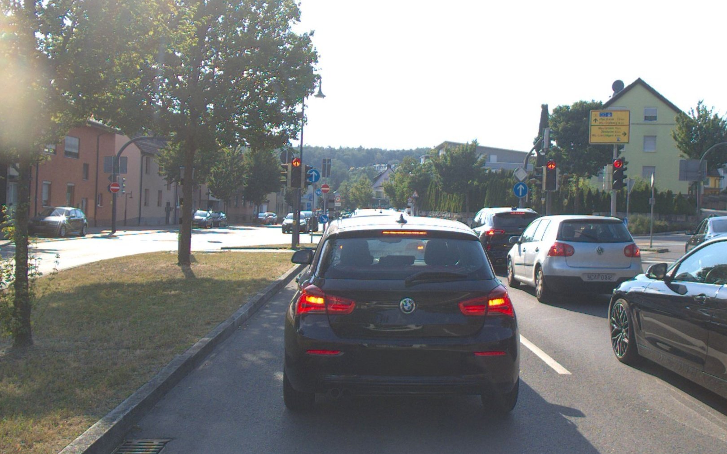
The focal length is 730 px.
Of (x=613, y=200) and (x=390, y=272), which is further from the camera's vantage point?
(x=613, y=200)

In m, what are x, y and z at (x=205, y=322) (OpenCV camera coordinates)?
(-1.92, 1.10, 8.88)

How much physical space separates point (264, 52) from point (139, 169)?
48.6 metres

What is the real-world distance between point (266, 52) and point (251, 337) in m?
8.22

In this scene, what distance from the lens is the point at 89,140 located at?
5104cm

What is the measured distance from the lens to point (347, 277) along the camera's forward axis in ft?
16.1

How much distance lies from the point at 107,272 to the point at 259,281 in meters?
4.26

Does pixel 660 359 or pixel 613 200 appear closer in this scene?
pixel 660 359

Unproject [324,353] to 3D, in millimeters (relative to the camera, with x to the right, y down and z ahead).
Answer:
(-260, 810, 4899)

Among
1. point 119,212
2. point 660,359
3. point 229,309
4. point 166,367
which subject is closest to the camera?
point 166,367

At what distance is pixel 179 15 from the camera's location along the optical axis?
314 inches

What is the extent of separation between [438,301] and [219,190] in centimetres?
7281

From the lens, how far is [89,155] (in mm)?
51136

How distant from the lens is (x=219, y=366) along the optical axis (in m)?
7.13

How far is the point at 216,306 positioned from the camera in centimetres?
1026

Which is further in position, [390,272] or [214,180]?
[214,180]

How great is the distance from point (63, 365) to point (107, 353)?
1.79ft

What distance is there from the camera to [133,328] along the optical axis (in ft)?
27.7

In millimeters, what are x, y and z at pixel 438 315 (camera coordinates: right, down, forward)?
(502, 568, 4886)

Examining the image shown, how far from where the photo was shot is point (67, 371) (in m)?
6.10

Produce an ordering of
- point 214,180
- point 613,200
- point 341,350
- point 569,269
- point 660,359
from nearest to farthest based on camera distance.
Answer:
point 341,350 < point 660,359 < point 569,269 < point 613,200 < point 214,180

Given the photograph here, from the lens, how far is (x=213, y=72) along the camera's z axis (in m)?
17.8

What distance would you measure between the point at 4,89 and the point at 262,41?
938cm
